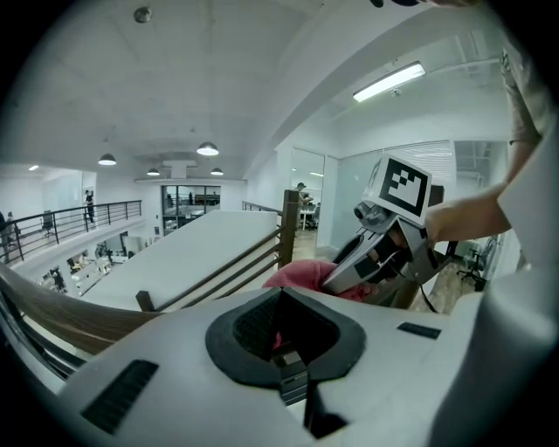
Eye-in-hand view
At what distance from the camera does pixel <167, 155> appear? 483.3 cm
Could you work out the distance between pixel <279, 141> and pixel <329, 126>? 180.8 cm
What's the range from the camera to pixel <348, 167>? 290.6 cm
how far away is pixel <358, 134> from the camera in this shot 246.6 cm
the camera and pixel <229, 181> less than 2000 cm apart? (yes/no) yes
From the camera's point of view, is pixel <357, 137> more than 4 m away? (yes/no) no
